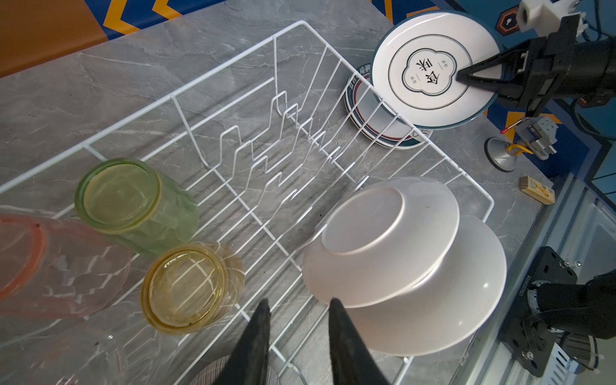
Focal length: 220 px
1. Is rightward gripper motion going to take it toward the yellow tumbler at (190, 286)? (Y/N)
N
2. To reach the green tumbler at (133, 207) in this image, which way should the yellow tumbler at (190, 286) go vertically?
up
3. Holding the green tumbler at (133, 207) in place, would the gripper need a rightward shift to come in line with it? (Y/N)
N
